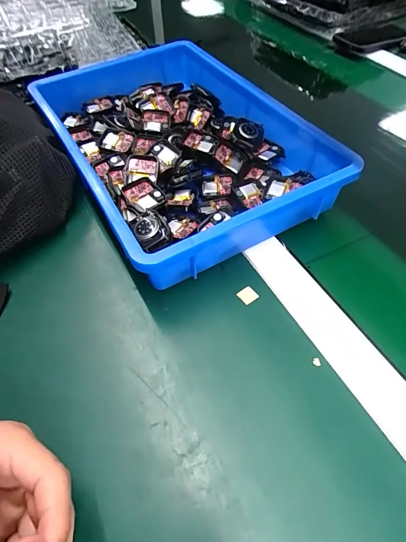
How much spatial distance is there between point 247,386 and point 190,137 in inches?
11.83

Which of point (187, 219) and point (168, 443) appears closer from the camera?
point (168, 443)

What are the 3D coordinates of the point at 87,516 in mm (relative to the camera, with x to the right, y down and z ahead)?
(-77, 164, 231)

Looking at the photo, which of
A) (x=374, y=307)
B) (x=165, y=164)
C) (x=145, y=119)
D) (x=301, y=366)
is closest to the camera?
(x=301, y=366)

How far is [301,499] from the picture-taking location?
0.231 metres

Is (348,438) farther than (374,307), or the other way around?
(374,307)

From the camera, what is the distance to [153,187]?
1.232 feet

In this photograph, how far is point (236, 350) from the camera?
0.980 feet

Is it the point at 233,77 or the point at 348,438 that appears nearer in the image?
the point at 348,438

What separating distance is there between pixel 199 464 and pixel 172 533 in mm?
43

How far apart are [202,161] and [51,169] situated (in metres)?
0.169

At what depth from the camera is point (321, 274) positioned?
0.350 meters

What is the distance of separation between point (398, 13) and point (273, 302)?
799mm

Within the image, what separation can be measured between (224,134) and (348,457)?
0.367m

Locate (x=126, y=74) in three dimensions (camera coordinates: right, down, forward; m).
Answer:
(-0.111, -0.287, 0.509)

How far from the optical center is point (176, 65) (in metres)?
0.528

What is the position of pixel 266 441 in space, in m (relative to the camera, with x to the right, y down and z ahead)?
(0.046, 0.125, 0.253)

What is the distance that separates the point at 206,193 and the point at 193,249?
13.4 cm

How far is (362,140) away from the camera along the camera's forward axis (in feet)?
3.382

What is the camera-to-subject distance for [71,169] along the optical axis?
39.0 cm

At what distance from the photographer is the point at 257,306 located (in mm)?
323

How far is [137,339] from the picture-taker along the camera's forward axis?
0.309 m

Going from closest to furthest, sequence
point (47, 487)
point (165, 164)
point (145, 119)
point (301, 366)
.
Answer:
point (47, 487)
point (301, 366)
point (165, 164)
point (145, 119)
